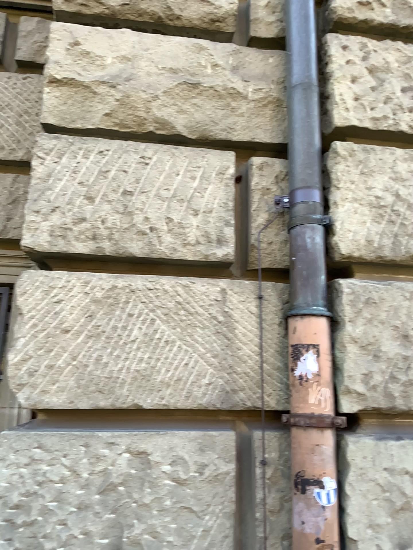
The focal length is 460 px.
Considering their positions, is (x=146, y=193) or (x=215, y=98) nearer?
(x=146, y=193)

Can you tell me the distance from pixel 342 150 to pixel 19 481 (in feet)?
4.97

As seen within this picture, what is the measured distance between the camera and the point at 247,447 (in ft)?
5.01

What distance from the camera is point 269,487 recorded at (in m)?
1.46

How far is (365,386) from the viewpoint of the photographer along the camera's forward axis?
4.74ft

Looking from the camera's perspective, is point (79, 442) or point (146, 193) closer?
point (79, 442)

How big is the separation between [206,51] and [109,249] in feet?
3.06

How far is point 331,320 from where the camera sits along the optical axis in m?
1.52

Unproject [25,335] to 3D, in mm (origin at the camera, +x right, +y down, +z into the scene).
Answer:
(-571, 210, 1447)

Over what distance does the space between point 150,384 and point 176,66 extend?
1217mm

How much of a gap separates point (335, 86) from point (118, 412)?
1.43 meters

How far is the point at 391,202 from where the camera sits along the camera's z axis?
5.36ft

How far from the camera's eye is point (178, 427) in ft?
5.01

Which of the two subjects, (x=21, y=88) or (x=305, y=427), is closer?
(x=305, y=427)

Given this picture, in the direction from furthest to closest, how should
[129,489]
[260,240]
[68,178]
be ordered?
1. [260,240]
2. [68,178]
3. [129,489]

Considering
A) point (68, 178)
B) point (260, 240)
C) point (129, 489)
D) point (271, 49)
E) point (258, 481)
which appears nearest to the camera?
point (129, 489)

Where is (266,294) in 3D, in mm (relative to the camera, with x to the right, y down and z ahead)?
(216, 89, 1613)

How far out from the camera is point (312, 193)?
1.59m

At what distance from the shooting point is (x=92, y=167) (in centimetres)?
161

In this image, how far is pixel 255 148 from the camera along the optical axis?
1.86 metres

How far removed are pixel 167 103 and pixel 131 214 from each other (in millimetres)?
494

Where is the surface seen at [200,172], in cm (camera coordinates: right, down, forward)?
(-2, -36, 168)

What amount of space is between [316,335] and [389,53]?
3.95 ft
